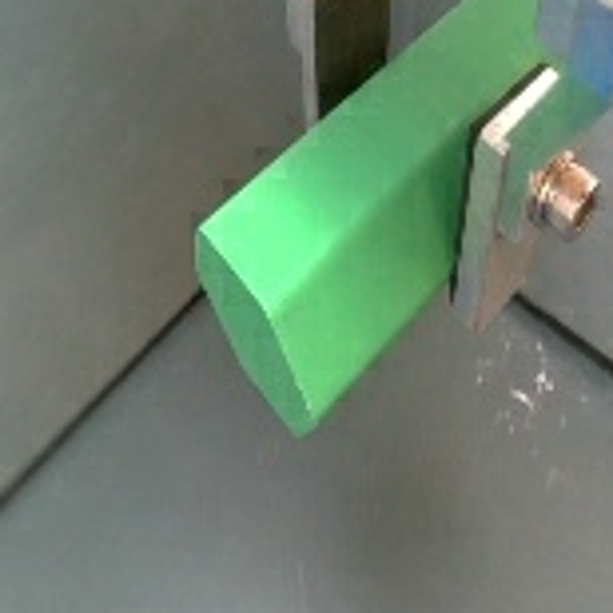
**Question:** Which is farther away in this picture, the spot at (1, 487) or the spot at (503, 193)?
**Answer:** the spot at (1, 487)

**Question:** So is the spot at (551, 392) further from the camera than 200 millimeters, would you say?
**Answer:** yes

**Question:** Of the spot at (181, 372) and the spot at (443, 539), which sits deeper in the scene?
**Answer:** the spot at (181, 372)

**Question:** Please compute the straight-line distance between the spot at (1, 487) and the spot at (551, 392).
**Answer:** roughly 288 millimeters

